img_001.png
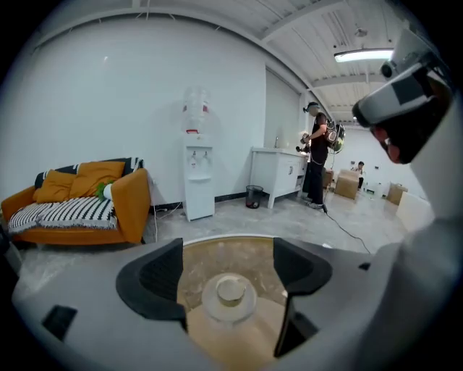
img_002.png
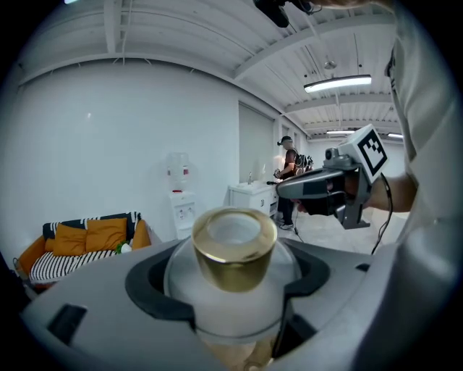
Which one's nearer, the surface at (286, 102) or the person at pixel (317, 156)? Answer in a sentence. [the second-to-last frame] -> The person at pixel (317, 156) is closer to the camera.
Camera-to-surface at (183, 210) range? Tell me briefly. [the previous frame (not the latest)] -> Looks like 1.29 m.
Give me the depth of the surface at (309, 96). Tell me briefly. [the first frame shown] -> Looks like 2.26 m.
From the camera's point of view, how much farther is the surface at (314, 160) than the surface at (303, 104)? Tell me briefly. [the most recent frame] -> Roughly 2.48 m farther from the camera.
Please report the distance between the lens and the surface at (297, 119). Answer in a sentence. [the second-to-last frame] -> It's 2.35 m away.
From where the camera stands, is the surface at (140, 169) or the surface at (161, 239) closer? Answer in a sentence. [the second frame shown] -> I'd say the surface at (140, 169).
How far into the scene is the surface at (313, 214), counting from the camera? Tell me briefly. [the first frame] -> About 1.35 m.
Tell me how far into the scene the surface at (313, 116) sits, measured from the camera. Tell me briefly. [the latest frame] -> 2.93 m or so.
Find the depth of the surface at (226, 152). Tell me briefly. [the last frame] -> 1.89 m, roughly.
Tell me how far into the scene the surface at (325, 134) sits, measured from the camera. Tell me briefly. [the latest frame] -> 4.14 m.
